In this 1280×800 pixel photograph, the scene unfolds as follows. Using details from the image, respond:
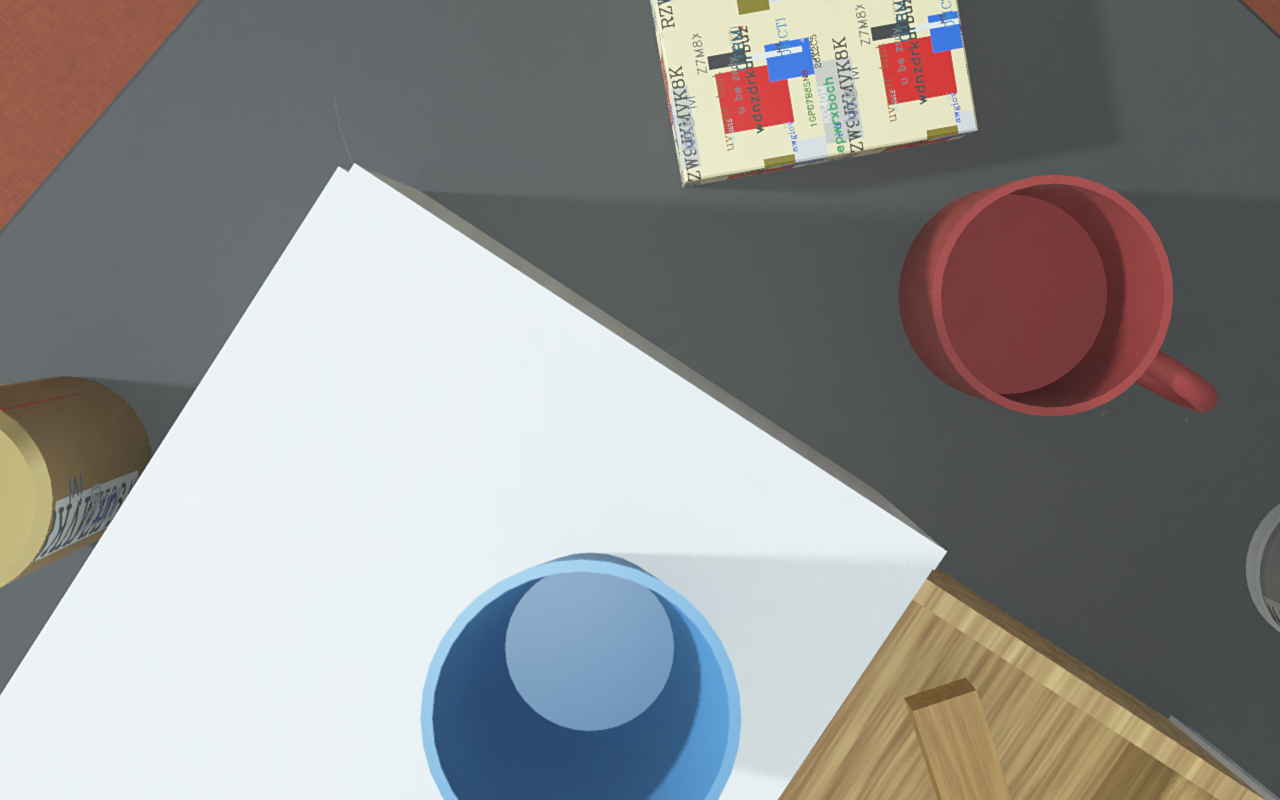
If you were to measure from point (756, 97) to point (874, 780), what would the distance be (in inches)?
10.53

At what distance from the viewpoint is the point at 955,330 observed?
0.66 metres

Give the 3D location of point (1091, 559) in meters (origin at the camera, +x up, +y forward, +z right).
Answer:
(-0.063, 0.672, 0.178)

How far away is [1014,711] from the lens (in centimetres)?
66.6

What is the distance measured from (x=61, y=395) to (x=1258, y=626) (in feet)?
1.52

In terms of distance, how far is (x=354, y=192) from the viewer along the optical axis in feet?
1.67

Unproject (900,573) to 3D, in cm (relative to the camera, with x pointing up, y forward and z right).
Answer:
(-5.2, 51.6, 7.9)

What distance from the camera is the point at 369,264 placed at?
0.51 metres

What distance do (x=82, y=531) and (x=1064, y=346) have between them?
37.1 cm

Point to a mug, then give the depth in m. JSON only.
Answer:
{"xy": [1045, 299], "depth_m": 0.661}

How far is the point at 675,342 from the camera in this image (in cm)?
66.6

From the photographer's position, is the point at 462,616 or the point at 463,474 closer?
the point at 462,616

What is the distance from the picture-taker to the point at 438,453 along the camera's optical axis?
51.3 centimetres

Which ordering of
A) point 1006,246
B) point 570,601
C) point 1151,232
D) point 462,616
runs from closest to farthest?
point 462,616 < point 570,601 < point 1151,232 < point 1006,246

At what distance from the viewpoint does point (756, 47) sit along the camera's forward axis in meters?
0.62

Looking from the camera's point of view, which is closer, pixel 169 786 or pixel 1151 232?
pixel 169 786

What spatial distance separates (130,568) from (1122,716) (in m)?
0.32

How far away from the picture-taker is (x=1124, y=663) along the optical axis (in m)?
0.68
